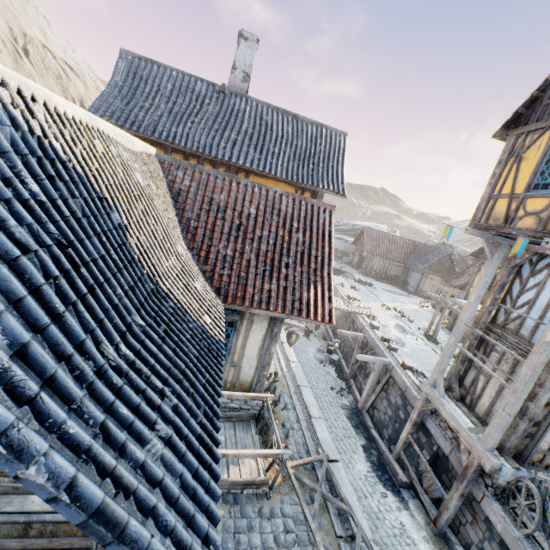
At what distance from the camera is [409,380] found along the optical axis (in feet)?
41.1

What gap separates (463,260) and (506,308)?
1767 inches

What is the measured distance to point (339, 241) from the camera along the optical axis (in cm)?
4188

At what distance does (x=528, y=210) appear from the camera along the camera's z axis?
7.31 meters

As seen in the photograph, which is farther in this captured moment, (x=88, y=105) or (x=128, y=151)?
(x=88, y=105)

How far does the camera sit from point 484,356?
9391 mm

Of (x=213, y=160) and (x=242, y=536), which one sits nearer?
(x=242, y=536)

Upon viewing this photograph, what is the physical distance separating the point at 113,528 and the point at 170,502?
1.74 feet

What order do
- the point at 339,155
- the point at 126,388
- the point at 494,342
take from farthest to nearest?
1. the point at 339,155
2. the point at 494,342
3. the point at 126,388

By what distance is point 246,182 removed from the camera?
8211 mm

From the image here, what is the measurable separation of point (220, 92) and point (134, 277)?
38.6 feet

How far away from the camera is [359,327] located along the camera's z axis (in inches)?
722

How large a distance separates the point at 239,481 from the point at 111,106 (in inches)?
481

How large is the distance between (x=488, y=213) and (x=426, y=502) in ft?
31.9

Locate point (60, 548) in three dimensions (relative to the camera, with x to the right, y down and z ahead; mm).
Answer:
(-1547, 1975, 1984)

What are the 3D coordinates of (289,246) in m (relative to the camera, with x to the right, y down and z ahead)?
(0.41, -0.83, 7.92)

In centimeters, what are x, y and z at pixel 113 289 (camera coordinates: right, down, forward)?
(-154, 14, 264)

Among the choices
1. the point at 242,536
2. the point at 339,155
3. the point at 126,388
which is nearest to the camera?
the point at 126,388

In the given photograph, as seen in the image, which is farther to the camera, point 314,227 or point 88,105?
point 88,105

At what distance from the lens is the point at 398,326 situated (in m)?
19.6

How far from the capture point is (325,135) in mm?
13039

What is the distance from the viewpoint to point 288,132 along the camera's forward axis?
12.3 m

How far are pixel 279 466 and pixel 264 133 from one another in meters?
11.9
